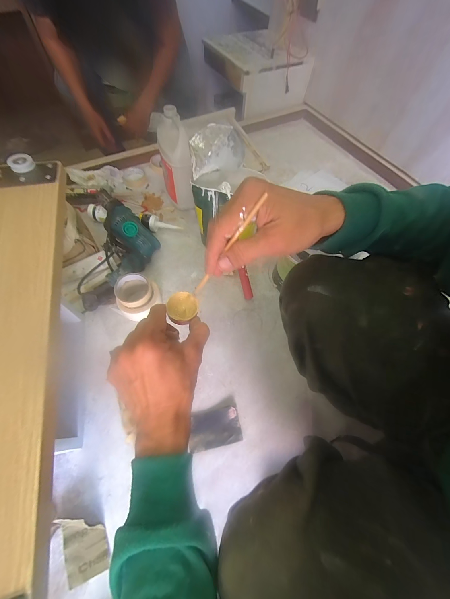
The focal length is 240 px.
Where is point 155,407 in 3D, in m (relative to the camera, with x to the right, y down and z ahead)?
(-0.064, 0.099, 0.216)

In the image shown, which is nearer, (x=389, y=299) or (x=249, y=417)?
(x=389, y=299)

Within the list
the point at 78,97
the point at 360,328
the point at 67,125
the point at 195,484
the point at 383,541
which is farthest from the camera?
the point at 67,125

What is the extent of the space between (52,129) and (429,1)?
2.04 m

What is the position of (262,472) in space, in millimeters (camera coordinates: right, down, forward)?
(78, 358, 485)

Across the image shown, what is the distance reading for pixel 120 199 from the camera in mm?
820

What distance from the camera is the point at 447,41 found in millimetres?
717

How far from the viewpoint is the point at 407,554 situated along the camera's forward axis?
0.561 feet

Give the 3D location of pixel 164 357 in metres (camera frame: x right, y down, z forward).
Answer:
(-0.057, 0.054, 0.218)

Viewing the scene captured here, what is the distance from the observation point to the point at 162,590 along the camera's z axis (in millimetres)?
156

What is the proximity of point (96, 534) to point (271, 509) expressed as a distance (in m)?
0.46

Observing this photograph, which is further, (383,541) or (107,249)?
(107,249)

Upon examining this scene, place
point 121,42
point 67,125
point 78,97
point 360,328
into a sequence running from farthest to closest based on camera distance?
point 67,125 > point 121,42 > point 78,97 > point 360,328

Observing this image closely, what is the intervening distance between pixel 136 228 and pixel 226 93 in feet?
3.60

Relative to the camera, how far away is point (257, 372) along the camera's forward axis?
0.58 meters

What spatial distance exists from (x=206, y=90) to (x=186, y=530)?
164.0 centimetres

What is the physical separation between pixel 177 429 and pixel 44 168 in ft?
1.29

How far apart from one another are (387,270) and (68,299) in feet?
2.31

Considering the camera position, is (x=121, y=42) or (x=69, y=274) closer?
(x=69, y=274)

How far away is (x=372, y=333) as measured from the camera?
0.26 meters

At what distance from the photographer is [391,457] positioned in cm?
34.8

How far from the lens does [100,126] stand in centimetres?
92.4

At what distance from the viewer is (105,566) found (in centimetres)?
41.1
